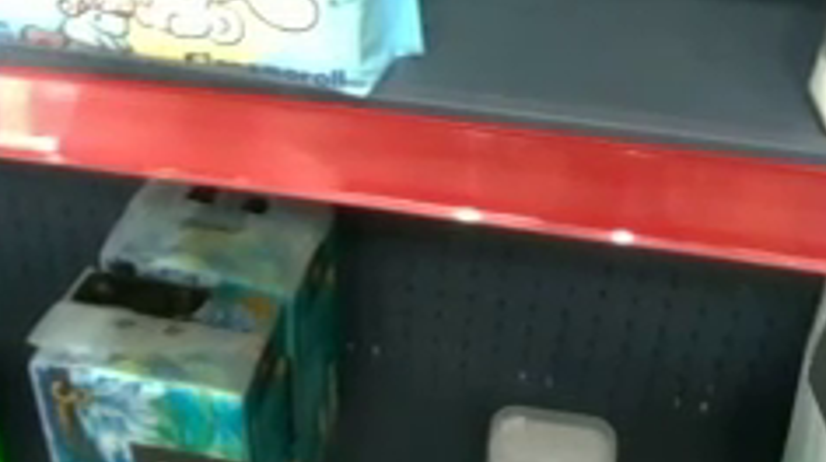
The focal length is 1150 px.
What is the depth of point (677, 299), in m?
0.81
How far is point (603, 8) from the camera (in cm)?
52.8
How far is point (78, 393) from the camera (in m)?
0.67
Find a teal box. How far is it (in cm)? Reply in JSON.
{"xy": [162, 372], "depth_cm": 65.4}
